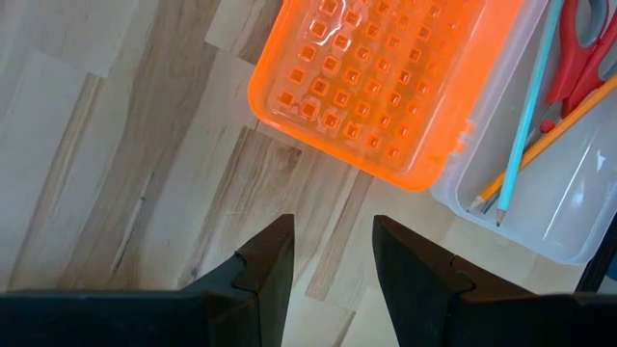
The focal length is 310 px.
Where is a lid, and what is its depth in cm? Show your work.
Location: (373, 68)
Opposite edges: (278, 19), (475, 99)
Span in the image = sqrt((475 - 278)^2 + (99 - 19)^2) = 213 px
Physical span ≈ 13.9 cm
Distance from the camera = focal length * physical span / span in the image = 310 * 13.9 / 213 = 20.2 cm
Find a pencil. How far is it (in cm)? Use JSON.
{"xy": [549, 30], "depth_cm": 22.4}
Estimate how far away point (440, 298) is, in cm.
6.3
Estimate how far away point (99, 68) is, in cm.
19.1
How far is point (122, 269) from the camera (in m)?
0.207
